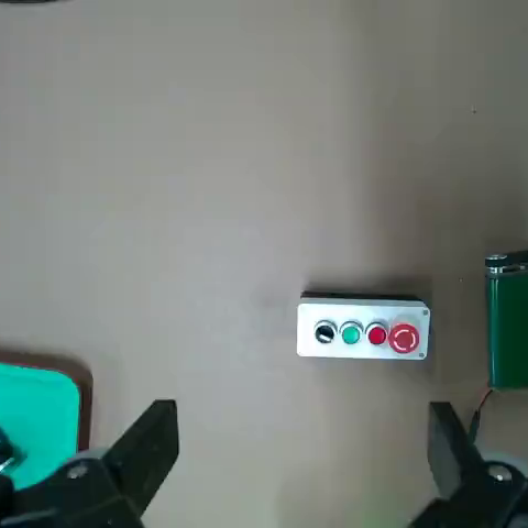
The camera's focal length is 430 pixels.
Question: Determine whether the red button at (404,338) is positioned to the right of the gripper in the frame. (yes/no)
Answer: yes

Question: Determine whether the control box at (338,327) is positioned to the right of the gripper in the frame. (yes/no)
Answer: yes

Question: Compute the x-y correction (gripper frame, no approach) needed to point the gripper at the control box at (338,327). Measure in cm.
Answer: 1.4 right; 7.1 down

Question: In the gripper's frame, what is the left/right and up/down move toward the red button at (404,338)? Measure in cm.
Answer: 9.6 right; 8.1 down

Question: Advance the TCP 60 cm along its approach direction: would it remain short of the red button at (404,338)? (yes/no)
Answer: no

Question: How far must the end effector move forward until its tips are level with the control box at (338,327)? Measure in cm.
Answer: 38.4

